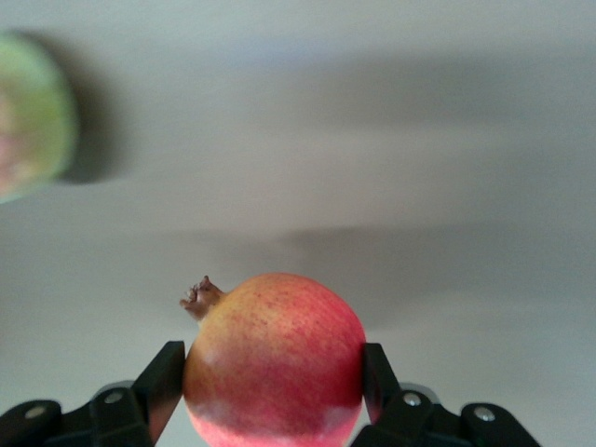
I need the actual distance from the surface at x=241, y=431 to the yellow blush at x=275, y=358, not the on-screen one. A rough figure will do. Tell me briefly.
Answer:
~26 mm
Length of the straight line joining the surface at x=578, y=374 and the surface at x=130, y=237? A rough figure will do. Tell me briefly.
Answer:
That's roughly 317 mm.
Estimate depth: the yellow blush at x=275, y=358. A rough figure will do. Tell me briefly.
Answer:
I'd estimate 123 mm.
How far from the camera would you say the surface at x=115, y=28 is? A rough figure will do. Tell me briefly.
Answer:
174 mm.
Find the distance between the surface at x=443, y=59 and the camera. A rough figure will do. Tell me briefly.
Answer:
I'd estimate 168 mm.
